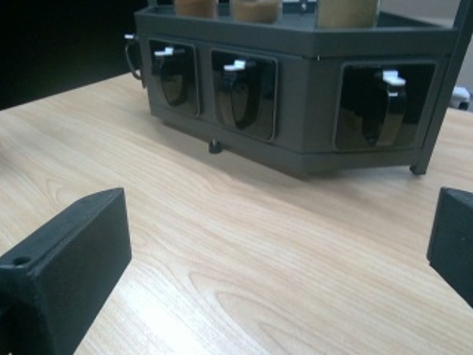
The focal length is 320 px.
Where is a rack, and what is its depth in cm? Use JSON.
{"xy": [293, 96], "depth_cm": 30.0}
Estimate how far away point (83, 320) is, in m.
0.073
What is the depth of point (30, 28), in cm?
105.7
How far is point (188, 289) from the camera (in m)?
0.234
